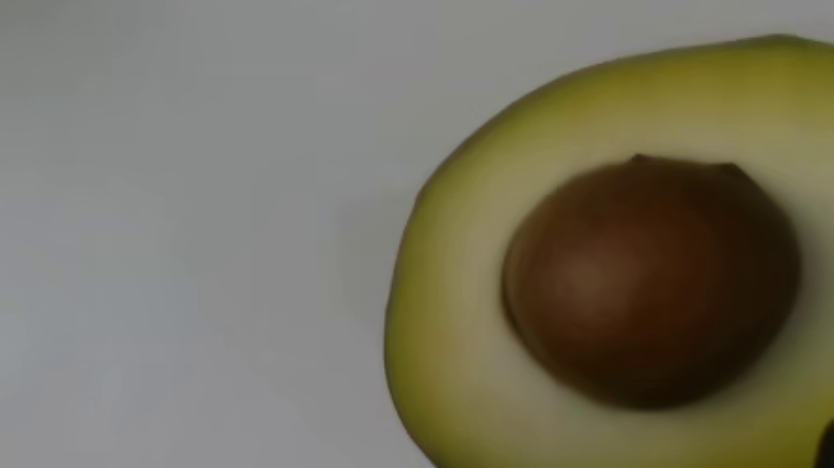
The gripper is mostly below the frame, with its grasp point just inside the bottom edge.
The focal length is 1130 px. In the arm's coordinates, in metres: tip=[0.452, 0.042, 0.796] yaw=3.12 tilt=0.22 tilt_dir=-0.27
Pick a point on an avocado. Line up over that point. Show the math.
Avocado: at (655, 287)
Spot straight below the gripper: (411, 284)
Error right in the picture: about 0.032 m
Error up in the picture: about 0.007 m
Picture right, in the arm's axes = (cos(yaw), sin(yaw)) = (cos(3.12), sin(3.12)) = (-1.000, 0.022)
Picture up, in the arm's axes = (-sin(yaw), cos(yaw)) = (-0.022, -1.000)
Move = error right * picture right + error up * picture up = 0.032 * (-1.000, 0.022) + 0.007 * (-0.022, -1.000) = (-0.032, -0.006) m
New position = tip + move = (0.452, 0.042) + (-0.032, -0.006) = (0.420, 0.036) m
Length of the move = sqrt((-0.032)^2 + (-0.006)^2) = 0.033 m
Lined up to begin with (within 0.02 m)? 0.033 >= 0.02, so no
